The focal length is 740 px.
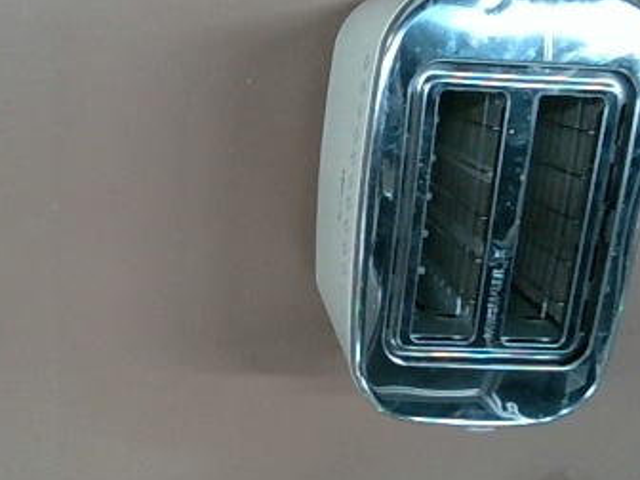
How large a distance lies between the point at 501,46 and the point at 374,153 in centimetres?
8.1

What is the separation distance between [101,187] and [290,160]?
14.6cm

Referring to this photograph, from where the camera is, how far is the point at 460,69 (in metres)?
0.381

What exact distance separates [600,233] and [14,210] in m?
0.406

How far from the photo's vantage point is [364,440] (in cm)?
64.0

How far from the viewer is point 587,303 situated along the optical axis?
43.2 centimetres

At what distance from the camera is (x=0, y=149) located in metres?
0.530

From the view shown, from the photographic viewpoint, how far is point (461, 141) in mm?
431

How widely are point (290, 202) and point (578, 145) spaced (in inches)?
8.85

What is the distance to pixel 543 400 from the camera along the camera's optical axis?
0.441 metres

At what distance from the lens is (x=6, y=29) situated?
50.9 centimetres

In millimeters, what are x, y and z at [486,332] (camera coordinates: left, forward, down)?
(-93, 428, 52)

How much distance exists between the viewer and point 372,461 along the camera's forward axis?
64.7cm

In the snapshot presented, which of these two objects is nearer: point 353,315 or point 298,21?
point 353,315

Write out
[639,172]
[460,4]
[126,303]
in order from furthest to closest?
[126,303]
[639,172]
[460,4]

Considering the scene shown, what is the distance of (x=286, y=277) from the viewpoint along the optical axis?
59.0 cm

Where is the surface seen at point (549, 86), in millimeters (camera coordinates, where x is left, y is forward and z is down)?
(-115, 390, -78)

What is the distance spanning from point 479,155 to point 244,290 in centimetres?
24.4

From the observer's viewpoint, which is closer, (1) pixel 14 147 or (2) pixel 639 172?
(2) pixel 639 172

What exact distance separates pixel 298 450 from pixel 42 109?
1.152 feet

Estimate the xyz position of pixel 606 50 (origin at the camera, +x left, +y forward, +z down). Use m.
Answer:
(-0.143, 0.390, -0.095)

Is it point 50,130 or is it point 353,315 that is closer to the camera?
point 353,315

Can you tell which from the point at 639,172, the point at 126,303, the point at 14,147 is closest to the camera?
the point at 639,172
